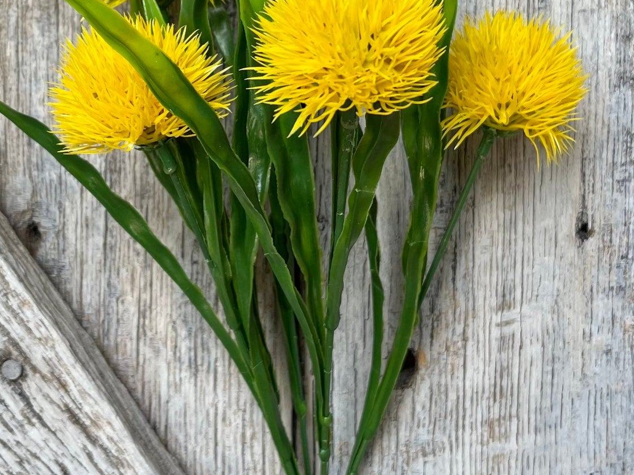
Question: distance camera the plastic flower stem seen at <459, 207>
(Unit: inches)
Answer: 18.3 inches

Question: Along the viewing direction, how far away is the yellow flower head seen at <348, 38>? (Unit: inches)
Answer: 15.3 inches

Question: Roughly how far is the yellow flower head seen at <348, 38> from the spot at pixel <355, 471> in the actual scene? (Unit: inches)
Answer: 7.6 inches

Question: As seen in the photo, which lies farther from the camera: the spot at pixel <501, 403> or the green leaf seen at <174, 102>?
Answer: the spot at pixel <501, 403>

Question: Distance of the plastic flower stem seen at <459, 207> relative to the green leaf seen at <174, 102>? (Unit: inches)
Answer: 4.8 inches

